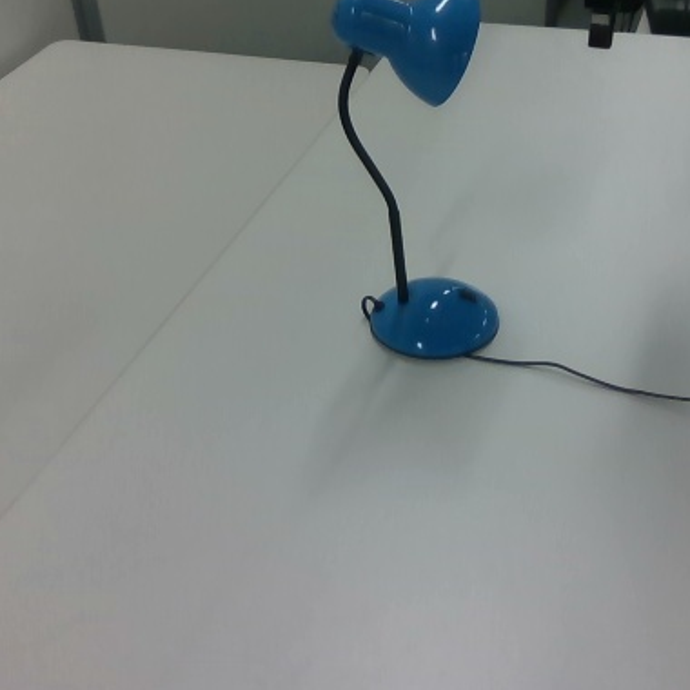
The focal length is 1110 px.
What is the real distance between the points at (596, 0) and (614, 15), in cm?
3.3
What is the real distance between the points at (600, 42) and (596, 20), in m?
0.021
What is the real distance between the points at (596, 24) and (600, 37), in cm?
1.3
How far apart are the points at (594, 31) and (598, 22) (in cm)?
0.9
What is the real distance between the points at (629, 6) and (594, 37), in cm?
10.1
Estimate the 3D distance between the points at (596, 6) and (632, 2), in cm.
12.4
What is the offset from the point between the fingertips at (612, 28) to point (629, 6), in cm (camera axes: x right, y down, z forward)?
2.2, -2.8, 2.5
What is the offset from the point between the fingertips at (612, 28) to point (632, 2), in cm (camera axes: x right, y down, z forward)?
2.5, -3.1, 2.2
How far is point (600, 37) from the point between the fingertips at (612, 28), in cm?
5.6
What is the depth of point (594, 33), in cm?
102.2
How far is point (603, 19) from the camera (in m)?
1.017
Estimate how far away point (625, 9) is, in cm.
109.9
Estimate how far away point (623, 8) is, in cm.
109.9
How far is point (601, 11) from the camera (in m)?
1.005
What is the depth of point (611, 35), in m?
1.024
